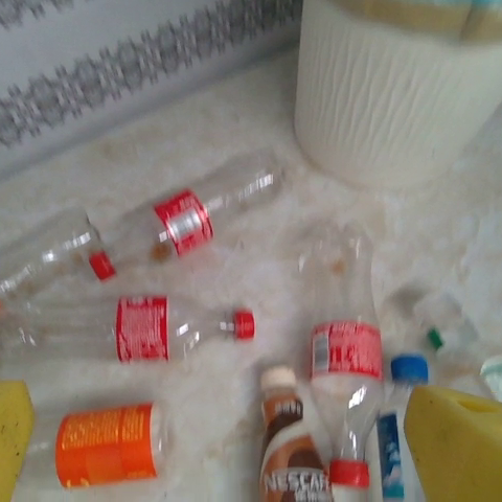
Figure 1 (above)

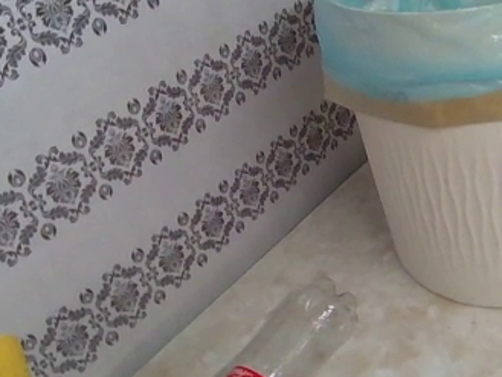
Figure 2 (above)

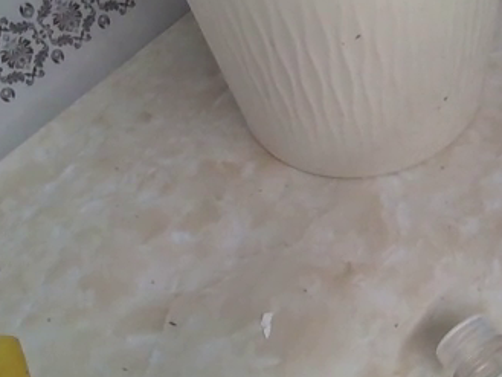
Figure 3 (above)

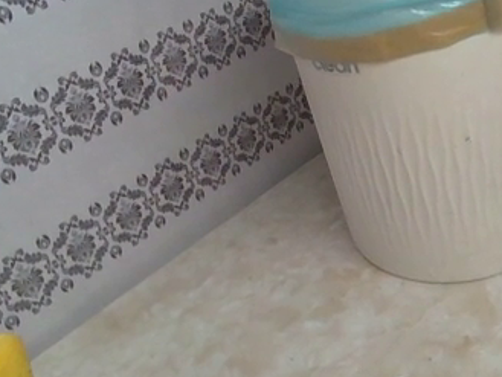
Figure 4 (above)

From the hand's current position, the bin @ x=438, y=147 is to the right.
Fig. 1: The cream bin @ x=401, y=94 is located 0.379 m from the end effector's fingertips.
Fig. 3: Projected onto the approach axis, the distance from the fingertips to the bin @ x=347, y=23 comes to 0.278 m.
